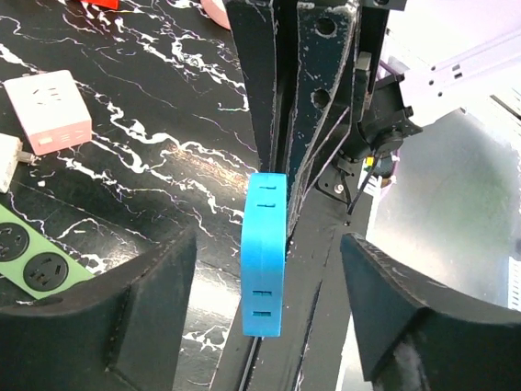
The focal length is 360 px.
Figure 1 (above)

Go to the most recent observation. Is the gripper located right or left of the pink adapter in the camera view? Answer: right
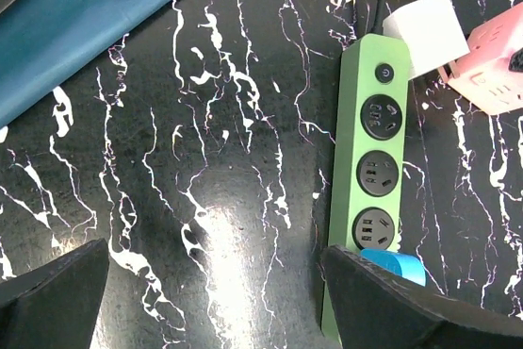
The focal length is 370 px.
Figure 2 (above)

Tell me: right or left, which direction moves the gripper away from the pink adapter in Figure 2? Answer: left
